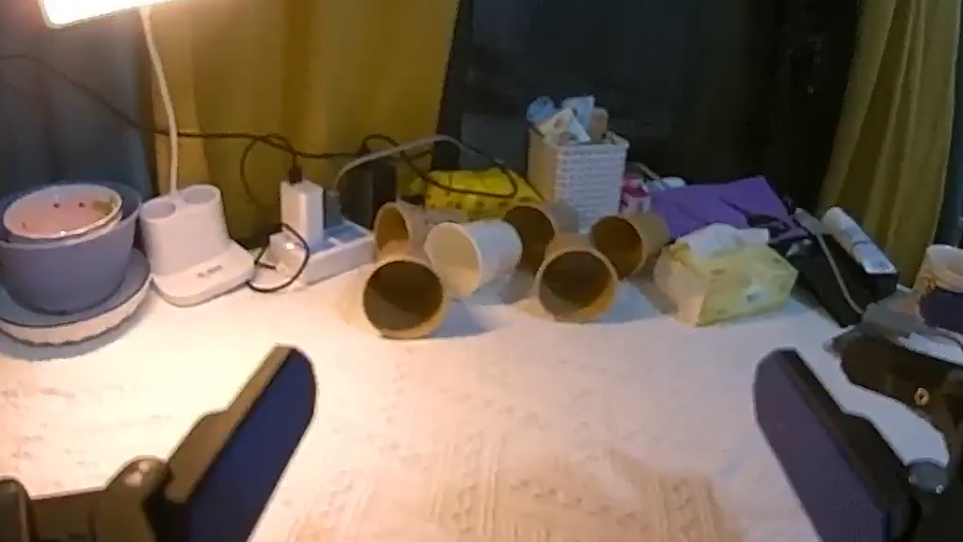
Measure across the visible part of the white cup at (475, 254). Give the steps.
Actual size: about 6.5 cm
Edge pixels: (463, 223), (488, 287)
Size in the image = sqrt((488 - 463)^2 + (287 - 223)^2) = 69 px
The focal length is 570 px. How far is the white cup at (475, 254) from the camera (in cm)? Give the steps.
Depth = focal length * actual size / size in the image = 570 * 6.5 / 69 = 53.7 cm
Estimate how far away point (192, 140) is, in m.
0.478
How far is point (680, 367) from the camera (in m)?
0.458
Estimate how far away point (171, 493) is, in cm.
6.6
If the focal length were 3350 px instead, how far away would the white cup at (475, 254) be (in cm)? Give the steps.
Depth = focal length * actual size / size in the image = 3350 * 6.5 / 69 = 315.6 cm
